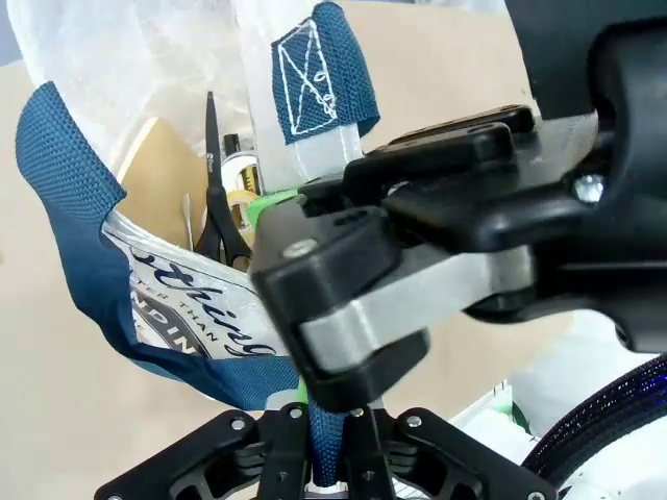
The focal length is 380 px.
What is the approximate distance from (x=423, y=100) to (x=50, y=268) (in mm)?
495

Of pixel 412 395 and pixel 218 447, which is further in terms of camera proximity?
pixel 412 395

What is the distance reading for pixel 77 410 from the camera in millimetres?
321

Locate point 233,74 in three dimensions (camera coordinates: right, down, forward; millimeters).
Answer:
(-96, -192, 356)

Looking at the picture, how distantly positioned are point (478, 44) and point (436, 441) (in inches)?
25.39

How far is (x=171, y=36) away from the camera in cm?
32.1

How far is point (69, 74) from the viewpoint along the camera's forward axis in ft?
0.934

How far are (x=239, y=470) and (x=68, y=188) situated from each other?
90mm

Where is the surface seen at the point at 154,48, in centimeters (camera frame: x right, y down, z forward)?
(-17.4, -21.4, 31.7)

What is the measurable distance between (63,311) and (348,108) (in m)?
0.360

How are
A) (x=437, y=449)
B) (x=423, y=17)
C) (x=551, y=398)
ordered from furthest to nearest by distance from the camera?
(x=551, y=398) → (x=423, y=17) → (x=437, y=449)

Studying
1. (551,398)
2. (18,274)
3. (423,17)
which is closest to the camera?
(18,274)

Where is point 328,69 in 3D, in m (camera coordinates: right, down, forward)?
(0.001, -0.056, 0.103)

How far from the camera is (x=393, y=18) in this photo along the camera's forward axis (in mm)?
443

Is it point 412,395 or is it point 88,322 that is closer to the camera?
point 88,322

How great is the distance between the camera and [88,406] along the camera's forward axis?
32.6cm

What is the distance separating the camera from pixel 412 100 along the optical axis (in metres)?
0.463

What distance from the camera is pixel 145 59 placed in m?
0.315

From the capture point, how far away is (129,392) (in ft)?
1.128

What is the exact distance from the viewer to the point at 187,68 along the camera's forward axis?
33.5cm

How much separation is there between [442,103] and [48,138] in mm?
512

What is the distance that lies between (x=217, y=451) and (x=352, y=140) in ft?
0.304

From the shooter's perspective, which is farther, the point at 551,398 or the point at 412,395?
the point at 551,398
